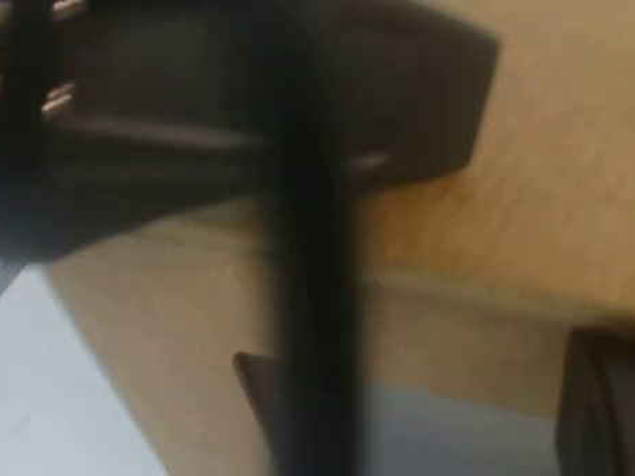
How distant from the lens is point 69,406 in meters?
0.552

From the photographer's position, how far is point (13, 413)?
560 millimetres

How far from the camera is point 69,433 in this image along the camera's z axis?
53.1 centimetres

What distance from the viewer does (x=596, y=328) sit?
112 millimetres

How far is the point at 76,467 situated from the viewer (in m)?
0.508

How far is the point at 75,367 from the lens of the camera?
22.87 inches

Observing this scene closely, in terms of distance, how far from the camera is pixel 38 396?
1.862 ft

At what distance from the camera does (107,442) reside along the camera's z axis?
1.695ft
